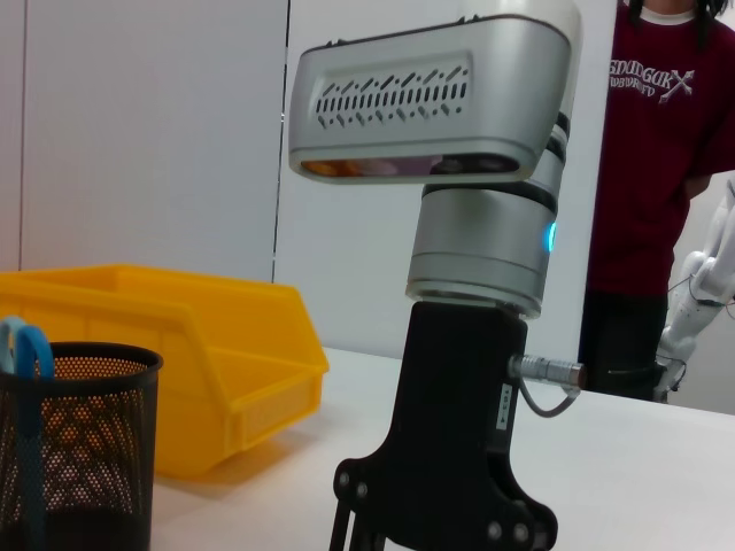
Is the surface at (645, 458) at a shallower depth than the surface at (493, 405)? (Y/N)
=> N.
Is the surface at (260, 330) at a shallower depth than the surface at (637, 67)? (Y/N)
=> Y.
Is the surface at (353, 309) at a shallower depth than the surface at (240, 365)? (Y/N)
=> N.
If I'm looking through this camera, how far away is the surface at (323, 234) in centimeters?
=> 92.3 centimetres.
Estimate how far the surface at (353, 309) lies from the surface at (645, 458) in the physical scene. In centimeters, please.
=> 42.8 centimetres.
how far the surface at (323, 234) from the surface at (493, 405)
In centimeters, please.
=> 67.3 centimetres.
